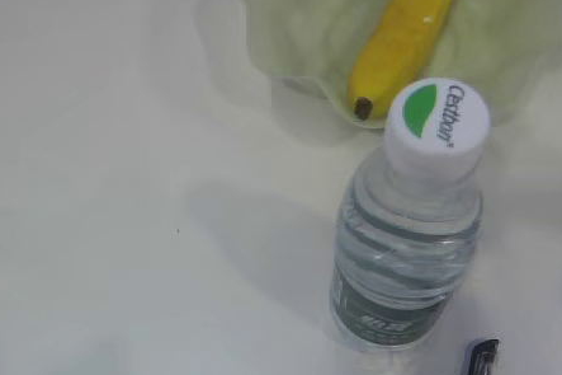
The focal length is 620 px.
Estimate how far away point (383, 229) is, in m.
0.23
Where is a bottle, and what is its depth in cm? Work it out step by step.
Location: (410, 228)
Opposite edges: (340, 206), (480, 222)
Apparent size = sqrt((480 - 340)**2 + (222 - 206)**2) = 141 px
Real size ~ 5.4 cm
Distance from the camera = focal length * real size / apparent size = 620 * 5.4 / 141 = 23.7 cm
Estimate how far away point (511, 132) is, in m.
0.41
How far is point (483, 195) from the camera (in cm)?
39.0
